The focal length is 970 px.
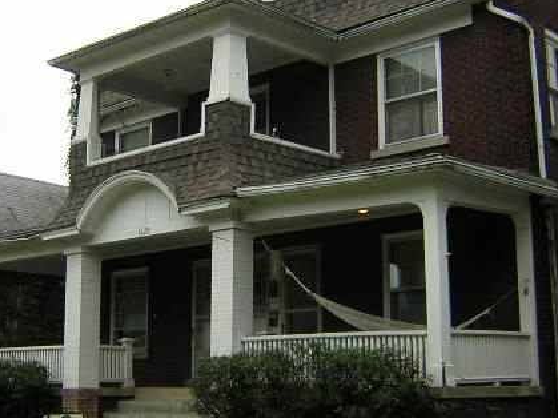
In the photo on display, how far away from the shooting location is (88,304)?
1671cm

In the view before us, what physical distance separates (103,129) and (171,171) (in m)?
6.21

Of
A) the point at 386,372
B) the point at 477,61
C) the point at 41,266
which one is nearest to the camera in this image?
the point at 386,372

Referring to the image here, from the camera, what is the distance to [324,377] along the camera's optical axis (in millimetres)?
11851

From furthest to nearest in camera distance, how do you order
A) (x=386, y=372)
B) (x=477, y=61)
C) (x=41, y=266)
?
(x=41, y=266)
(x=477, y=61)
(x=386, y=372)

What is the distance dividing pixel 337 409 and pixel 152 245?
23.6 ft

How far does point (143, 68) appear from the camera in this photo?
56.2ft

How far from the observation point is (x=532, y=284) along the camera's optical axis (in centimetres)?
1350

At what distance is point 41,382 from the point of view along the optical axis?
1658 centimetres

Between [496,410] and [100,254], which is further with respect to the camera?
[100,254]

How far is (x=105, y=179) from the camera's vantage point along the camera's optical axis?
16.3 metres

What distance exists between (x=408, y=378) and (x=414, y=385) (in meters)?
0.14

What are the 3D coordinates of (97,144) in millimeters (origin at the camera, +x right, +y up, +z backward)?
(-3204, 1143, -17071)

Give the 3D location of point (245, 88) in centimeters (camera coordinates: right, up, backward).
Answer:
(-51, 186, -1493)

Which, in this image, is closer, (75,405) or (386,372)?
(386,372)

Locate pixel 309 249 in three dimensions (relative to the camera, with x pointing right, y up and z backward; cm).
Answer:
(51, -68, -1622)

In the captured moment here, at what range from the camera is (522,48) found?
47.7 feet

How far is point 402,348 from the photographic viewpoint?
39.8 feet

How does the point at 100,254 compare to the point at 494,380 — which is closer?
the point at 494,380

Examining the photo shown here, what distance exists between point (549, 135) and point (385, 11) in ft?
11.4

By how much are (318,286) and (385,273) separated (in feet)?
4.62

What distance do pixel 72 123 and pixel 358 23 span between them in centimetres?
1598

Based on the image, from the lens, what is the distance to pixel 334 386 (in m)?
11.7
